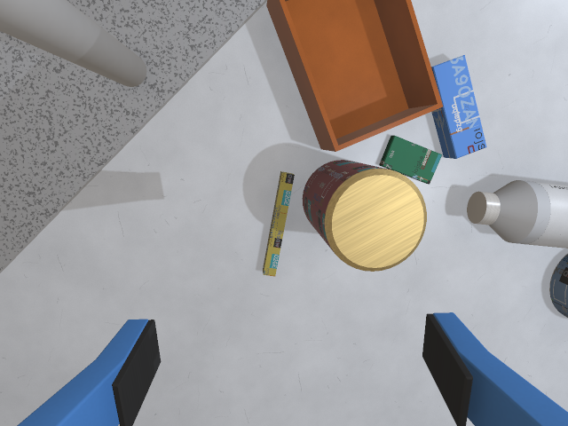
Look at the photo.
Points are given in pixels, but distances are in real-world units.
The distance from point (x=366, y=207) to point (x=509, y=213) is 165 mm.
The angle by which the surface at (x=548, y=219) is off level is 1 deg.
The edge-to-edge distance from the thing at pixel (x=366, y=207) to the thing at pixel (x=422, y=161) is 12 mm.
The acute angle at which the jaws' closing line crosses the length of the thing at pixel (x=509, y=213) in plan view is 8 deg.
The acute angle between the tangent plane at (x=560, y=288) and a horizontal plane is 90 deg.
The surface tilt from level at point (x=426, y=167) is 0 deg.
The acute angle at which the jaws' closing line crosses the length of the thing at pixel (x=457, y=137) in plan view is 72 deg.
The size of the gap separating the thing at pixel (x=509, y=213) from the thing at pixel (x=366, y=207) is 85 mm.
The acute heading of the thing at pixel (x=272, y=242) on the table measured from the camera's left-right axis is 79 deg.
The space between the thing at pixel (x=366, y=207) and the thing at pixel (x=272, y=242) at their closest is 12 mm.
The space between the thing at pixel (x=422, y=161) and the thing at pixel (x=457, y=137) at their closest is 5 mm.
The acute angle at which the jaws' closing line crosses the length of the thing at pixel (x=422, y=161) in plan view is 22 deg.
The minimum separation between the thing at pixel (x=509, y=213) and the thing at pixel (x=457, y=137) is 36 mm.
